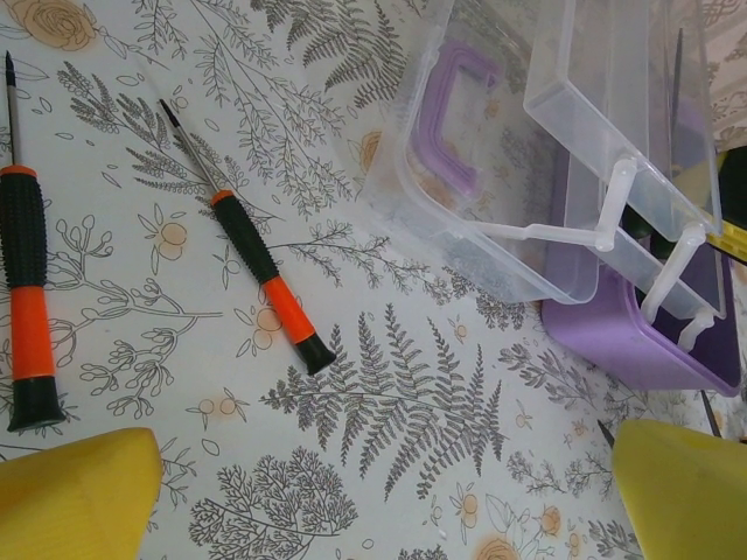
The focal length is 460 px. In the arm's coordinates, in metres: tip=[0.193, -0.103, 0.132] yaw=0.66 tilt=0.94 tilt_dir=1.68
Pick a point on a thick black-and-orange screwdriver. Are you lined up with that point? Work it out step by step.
Thick black-and-orange screwdriver: at (26, 291)
Spot straight below the gripper: (215, 436)
Error right in the picture ≈ -0.073 m
Error up in the picture ≈ 0.049 m
Picture right, in the arm's axes = (cos(yaw), sin(yaw)) = (cos(0.66), sin(0.66)) = (0.790, 0.613)
Picture up, in the arm's axes = (-sin(yaw), cos(yaw)) = (-0.613, 0.790)
Move = error right × picture right + error up × picture up = -0.073 × (0.790, 0.613) + 0.049 × (-0.613, 0.790) = (-0.088, -0.006) m
New position = tip + move = (0.193, -0.103) + (-0.088, -0.006) = (0.105, -0.109) m
Length of the move = √((-0.088)² + (-0.006)²) = 0.088 m
Lined up (within 0.02 m)? 0.088 ≥ 0.02, so no
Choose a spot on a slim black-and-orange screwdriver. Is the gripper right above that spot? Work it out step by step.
Slim black-and-orange screwdriver: at (263, 280)
Spot straight below the gripper: (215, 436)
Error right in the picture ≈ 0.014 m
Error up in the picture ≈ 0.068 m
Picture right, in the arm's axes = (cos(yaw), sin(yaw)) = (cos(0.66), sin(0.66)) = (0.790, 0.613)
Picture up, in the arm's axes = (-sin(yaw), cos(yaw)) = (-0.613, 0.790)
Move = error right × picture right + error up × picture up = 0.014 × (0.790, 0.613) + 0.068 × (-0.613, 0.790) = (-0.031, 0.062) m
New position = tip + move = (0.193, -0.103) + (-0.031, 0.062) = (0.162, -0.041) m
Length of the move = √((-0.031)² + 0.062²) = 0.069 m
Lined up (within 0.02 m)? 0.069 ≥ 0.02, so no
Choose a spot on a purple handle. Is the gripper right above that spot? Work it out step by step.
Purple handle: at (433, 118)
Spot straight below the gripper: (215, 436)
Error right in the picture ≈ 0.128 m
Error up in the picture ≈ 0.206 m
Picture right, in the arm's axes = (cos(yaw), sin(yaw)) = (cos(0.66), sin(0.66)) = (0.790, 0.613)
Picture up, in the arm's axes = (-sin(yaw), cos(yaw)) = (-0.613, 0.790)
Move = error right × picture right + error up × picture up = 0.128 × (0.790, 0.613) + 0.206 × (-0.613, 0.790) = (-0.025, 0.241) m
New position = tip + move = (0.193, -0.103) + (-0.025, 0.241) = (0.168, 0.138) m
Length of the move = √((-0.025)² + 0.241²) = 0.242 m
Lined up (within 0.02 m)? 0.242 ≥ 0.02, so no
